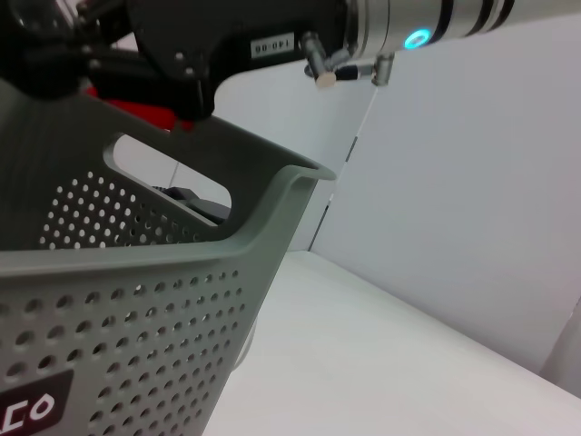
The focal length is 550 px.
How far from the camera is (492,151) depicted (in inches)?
32.08

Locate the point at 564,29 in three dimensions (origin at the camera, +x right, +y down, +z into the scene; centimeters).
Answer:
(38.7, -26.6, 77.3)

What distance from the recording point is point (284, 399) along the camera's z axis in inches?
17.14

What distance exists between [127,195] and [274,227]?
15.9cm

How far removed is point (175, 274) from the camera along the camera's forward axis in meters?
0.204

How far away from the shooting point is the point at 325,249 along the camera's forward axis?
923 mm

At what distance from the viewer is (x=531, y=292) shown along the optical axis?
31.30 inches

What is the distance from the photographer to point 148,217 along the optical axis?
0.365 m

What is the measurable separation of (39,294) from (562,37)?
816 millimetres

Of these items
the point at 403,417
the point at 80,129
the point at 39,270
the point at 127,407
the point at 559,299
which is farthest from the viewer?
the point at 559,299

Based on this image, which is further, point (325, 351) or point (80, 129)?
point (325, 351)

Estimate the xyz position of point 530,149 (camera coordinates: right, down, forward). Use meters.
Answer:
(0.350, -0.102, 0.794)

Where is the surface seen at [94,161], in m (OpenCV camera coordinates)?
(-0.131, -0.041, 0.384)

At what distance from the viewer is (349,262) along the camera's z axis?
2.969 feet

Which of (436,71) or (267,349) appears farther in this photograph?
(436,71)

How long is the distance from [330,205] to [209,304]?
696 millimetres

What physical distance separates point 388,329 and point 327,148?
29.8 cm

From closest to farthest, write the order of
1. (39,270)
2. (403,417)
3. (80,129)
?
(39,270)
(80,129)
(403,417)

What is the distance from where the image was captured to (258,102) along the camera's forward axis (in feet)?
2.148

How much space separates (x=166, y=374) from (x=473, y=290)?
0.679 metres

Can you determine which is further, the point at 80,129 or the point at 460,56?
the point at 460,56

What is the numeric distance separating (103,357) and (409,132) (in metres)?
0.747

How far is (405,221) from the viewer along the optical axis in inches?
34.17
